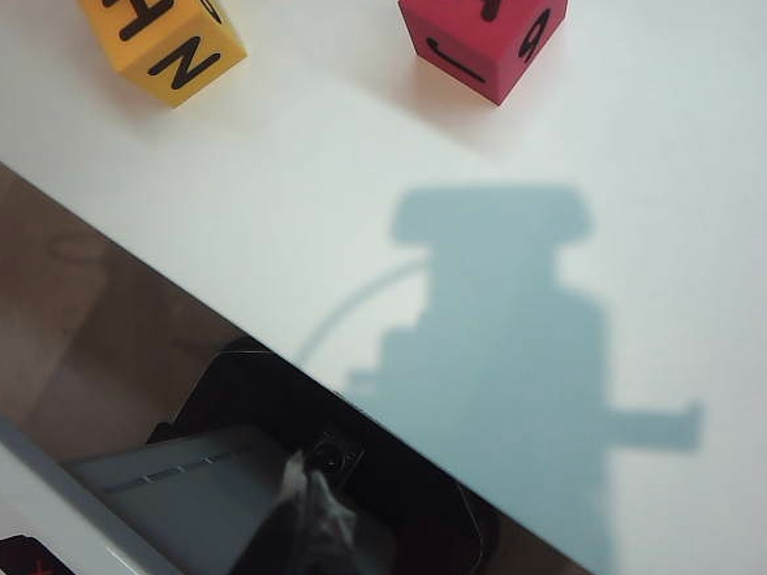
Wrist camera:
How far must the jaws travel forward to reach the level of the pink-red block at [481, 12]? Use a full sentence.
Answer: Ignoring sideways offset, the pink-red block at [481, 12] is ahead of the fingertips along the approach axis by 7.6 in.
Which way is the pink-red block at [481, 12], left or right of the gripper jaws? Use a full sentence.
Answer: To reach the pink-red block at [481, 12], the hand has to go right.
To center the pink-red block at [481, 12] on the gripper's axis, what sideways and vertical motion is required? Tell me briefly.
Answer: Go 2.0 in right and 1.7 in up.
